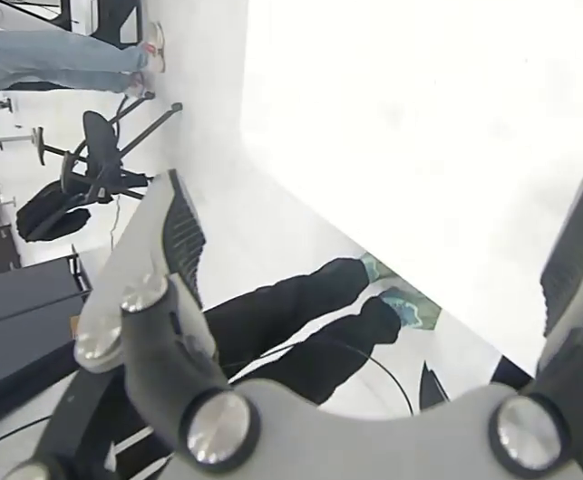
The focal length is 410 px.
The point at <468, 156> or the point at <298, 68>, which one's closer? the point at <468, 156>
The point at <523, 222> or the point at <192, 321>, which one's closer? the point at <192, 321>
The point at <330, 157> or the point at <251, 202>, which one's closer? the point at <330, 157>
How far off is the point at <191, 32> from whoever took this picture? 2104 millimetres
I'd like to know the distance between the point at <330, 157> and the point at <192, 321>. 361 millimetres
